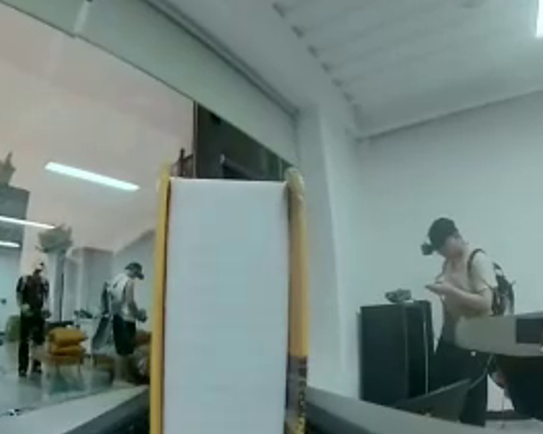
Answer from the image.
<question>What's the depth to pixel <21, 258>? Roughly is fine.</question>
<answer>Roughly 0.9m.</answer>
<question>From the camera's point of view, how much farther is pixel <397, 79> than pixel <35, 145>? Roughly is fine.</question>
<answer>Roughly 1.8m.</answer>
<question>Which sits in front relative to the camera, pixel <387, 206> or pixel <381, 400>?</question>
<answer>Pixel <381, 400>.</answer>
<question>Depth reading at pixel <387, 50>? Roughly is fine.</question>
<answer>Roughly 2.4m.</answer>
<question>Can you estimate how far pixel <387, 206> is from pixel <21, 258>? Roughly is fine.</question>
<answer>Roughly 3.1m.</answer>
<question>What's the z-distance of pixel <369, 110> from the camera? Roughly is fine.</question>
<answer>Roughly 3.2m.</answer>
